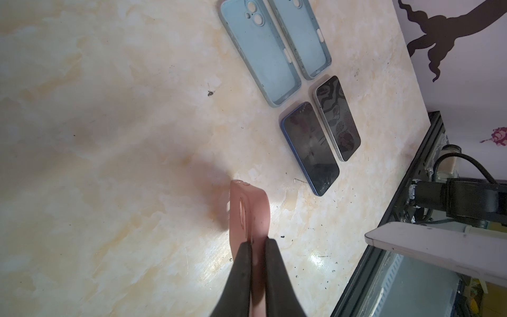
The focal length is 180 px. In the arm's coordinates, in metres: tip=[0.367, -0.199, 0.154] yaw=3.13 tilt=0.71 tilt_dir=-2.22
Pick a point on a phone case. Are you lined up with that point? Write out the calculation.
Phone case: at (256, 37)
Going straight down, the gripper lands at: (204, 203)
Offset right in the image ≈ 0.071 m
Offset up in the image ≈ 0.224 m
Image right, in the arm's axes = (cos(yaw), sin(yaw)) = (cos(3.13), sin(3.13)) = (-1.000, 0.012)
Image up, in the arm's axes = (-sin(yaw), cos(yaw)) = (-0.012, -1.000)
Move = offset right × image right + offset up × image up = 0.071 × (-1.000, 0.012) + 0.224 × (-0.012, -1.000) = (-0.074, -0.223) m
New position = tip + move = (0.367, -0.199) + (-0.074, -0.223) = (0.293, -0.422) m
Distance to move = √((-0.074)² + (-0.223)²) = 0.235 m
Lined up (within 0.02 m)? 0.235 ≥ 0.02, so no
